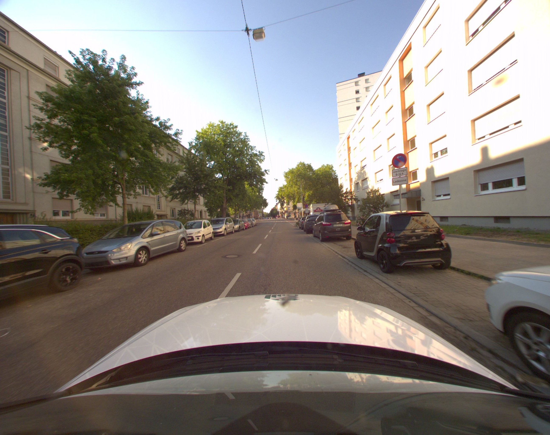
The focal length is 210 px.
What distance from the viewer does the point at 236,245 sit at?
11.2 meters

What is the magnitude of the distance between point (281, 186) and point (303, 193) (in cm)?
1405

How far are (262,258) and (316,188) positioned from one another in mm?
57990

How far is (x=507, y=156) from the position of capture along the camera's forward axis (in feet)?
31.6

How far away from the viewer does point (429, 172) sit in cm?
1515

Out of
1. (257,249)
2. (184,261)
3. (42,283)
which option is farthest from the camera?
(257,249)

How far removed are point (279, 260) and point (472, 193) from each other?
39.8 feet

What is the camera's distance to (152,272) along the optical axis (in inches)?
235

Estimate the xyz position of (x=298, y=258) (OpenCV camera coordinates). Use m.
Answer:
(0.72, 1.52, 7.47)

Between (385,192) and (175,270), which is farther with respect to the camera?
(385,192)

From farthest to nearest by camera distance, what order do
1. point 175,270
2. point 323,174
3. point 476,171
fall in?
point 323,174 → point 476,171 → point 175,270

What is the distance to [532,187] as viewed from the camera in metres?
8.70

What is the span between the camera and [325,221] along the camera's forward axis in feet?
38.3

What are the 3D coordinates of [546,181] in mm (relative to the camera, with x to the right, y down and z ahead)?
(10657, -1369, 8181)

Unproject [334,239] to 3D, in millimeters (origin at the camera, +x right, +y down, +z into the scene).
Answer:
(3378, 1410, 12437)

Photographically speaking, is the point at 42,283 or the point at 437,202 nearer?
the point at 42,283

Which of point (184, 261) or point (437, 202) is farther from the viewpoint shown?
point (437, 202)

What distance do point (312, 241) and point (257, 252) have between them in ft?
15.4

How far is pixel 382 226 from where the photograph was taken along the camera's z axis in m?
5.44

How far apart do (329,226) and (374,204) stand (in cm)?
1280

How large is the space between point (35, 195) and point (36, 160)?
2.64 m

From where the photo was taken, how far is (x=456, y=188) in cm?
1275

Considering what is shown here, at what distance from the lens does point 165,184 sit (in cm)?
1590
